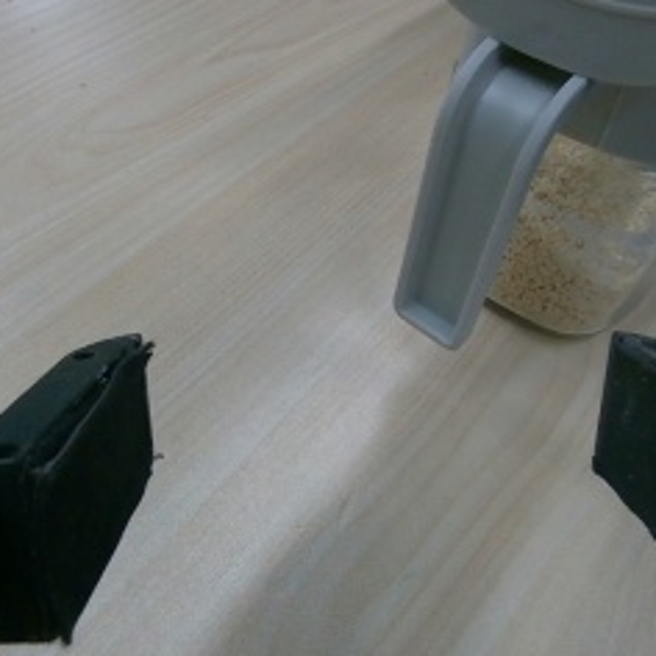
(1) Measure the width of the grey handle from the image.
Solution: I'd put it at 21 millimeters.
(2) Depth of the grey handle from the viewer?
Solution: 119 millimeters, roughly.
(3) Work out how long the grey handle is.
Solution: Roughly 68 millimeters.
